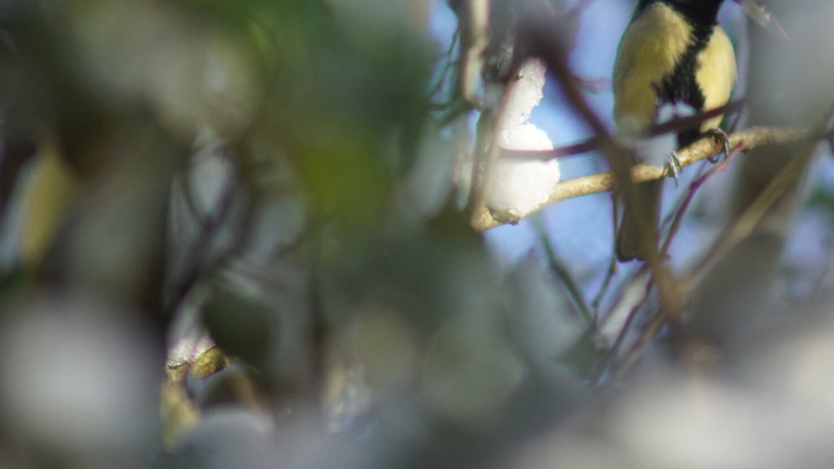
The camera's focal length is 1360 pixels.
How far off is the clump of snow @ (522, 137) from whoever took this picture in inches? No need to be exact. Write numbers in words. twenty-two inches
